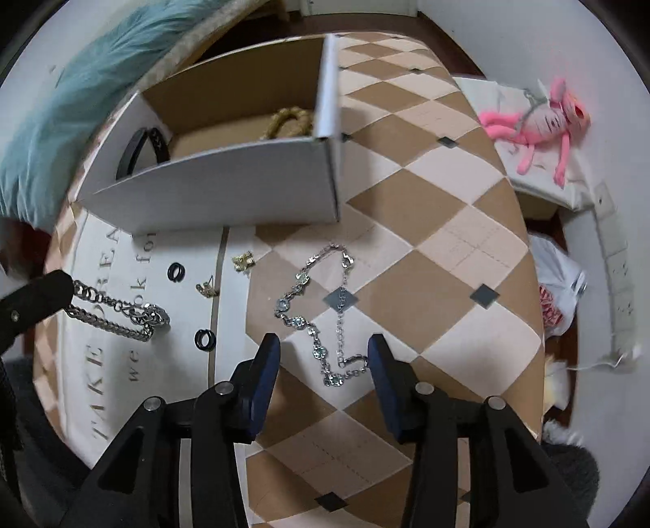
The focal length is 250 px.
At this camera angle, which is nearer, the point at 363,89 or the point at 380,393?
the point at 380,393

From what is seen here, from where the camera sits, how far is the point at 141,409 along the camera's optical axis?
0.058 meters

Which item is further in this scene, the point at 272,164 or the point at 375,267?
the point at 375,267

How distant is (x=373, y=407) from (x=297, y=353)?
50 millimetres

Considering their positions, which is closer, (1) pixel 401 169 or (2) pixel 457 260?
(2) pixel 457 260

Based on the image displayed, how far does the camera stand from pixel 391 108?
16.9 cm

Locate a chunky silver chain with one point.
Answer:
(139, 333)

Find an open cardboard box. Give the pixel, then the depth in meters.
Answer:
(227, 195), 0.118 meters

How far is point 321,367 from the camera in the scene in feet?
0.411

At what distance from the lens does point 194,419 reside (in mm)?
60

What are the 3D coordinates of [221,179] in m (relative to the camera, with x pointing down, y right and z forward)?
(-0.045, -0.047, 0.103)

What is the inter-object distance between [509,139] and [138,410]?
0.751 meters

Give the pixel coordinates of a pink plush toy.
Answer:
(540, 117)

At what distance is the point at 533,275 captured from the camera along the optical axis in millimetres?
116

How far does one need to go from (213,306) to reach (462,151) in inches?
8.05

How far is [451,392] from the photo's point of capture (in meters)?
0.109

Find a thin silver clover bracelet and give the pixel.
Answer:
(315,312)

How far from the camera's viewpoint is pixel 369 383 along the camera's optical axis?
0.120 m

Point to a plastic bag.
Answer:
(556, 284)

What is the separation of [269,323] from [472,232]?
0.132 metres

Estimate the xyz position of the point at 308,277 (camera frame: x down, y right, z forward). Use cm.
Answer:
(0.1, -0.8, 13.9)

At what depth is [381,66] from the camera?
0.191 metres
